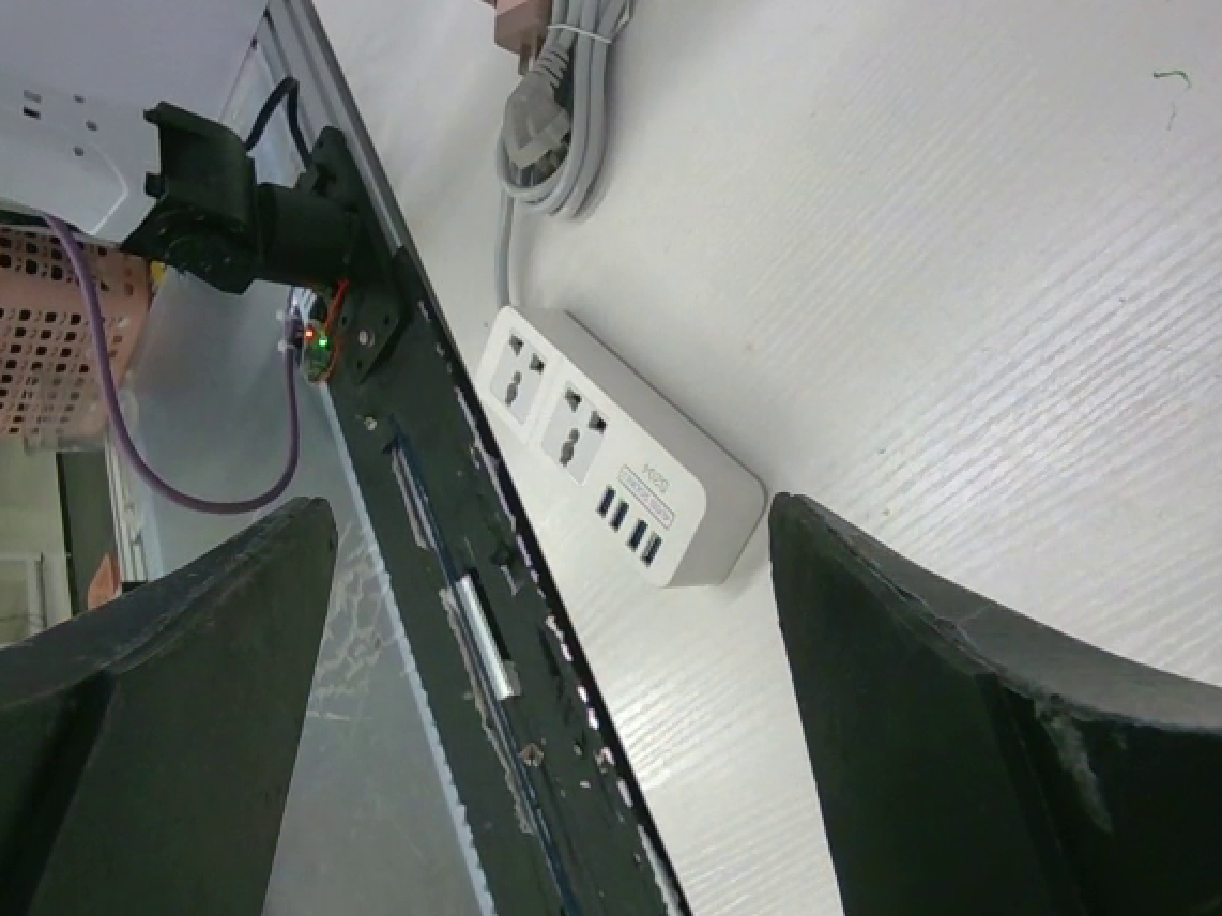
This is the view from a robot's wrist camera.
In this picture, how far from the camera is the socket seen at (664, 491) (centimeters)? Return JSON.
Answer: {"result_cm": 34.6}
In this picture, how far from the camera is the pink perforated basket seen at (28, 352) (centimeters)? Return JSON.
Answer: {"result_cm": 92.1}
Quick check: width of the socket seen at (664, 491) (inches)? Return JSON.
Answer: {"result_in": 2.2}
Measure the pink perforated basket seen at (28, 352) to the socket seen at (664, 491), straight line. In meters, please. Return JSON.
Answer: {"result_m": 0.813}
